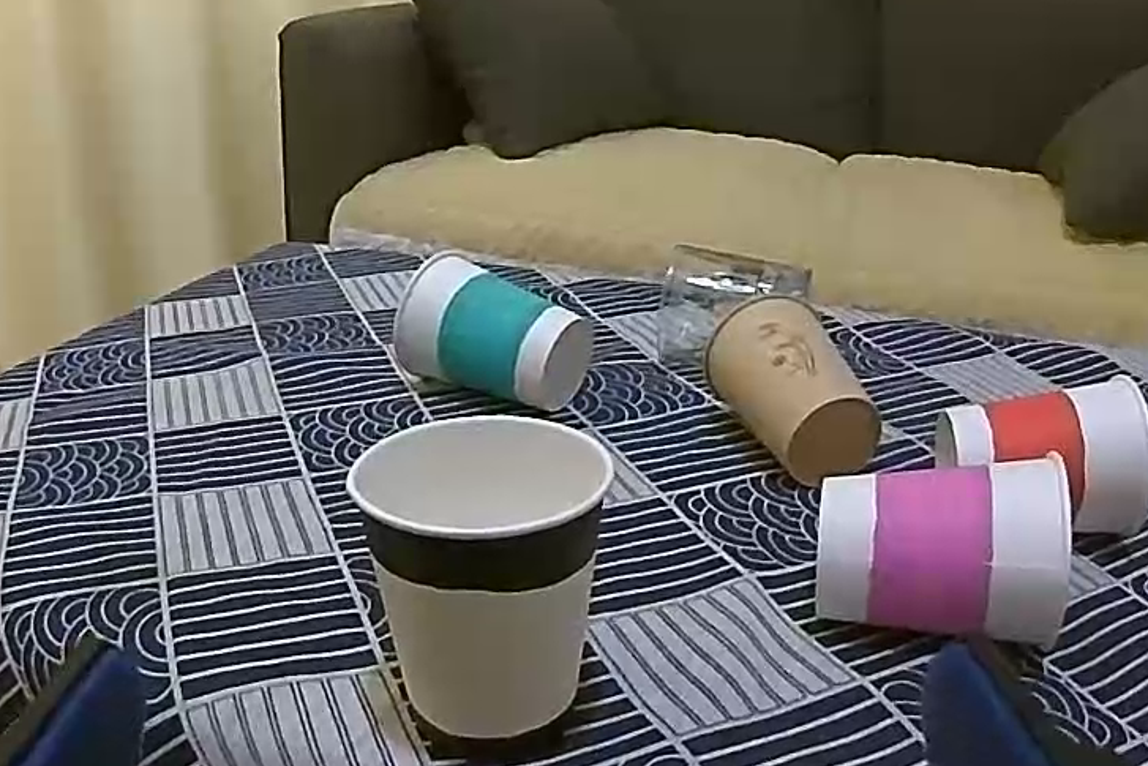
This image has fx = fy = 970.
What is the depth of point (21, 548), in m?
0.390
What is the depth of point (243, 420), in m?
0.522
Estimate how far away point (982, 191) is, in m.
1.127
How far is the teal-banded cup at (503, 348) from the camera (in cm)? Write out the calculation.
True span ~ 10.8 cm
Edges: (404, 298), (580, 387)
Span in the image = sqrt((580 - 404)**2 + (387 - 298)**2) = 197 px
Depth = focal length * true span / span in the image = 970 * 10.8 / 197 = 53.2 cm
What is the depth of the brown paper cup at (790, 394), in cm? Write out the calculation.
True span ~ 5.6 cm
Edges: (746, 422), (844, 362)
Span in the image = sqrt((844 - 746)**2 + (422 - 362)**2) = 115 px
Depth = focal length * true span / span in the image = 970 * 5.6 / 115 = 47.2 cm
